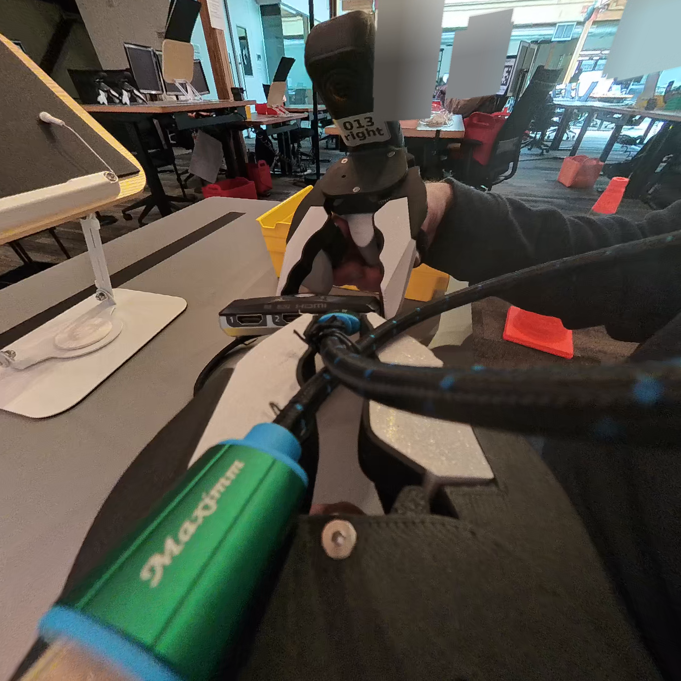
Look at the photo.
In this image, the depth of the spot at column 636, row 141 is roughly 3907 mm.
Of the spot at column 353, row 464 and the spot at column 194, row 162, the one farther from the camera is the spot at column 194, row 162.
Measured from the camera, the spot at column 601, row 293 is 311 mm away.
